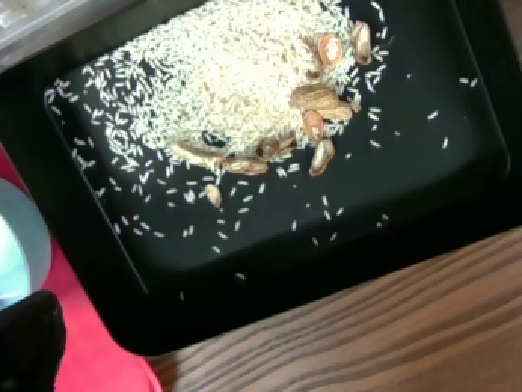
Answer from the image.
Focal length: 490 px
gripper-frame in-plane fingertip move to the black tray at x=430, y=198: Right by 8 cm / down by 9 cm
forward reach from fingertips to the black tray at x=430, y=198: 18 cm
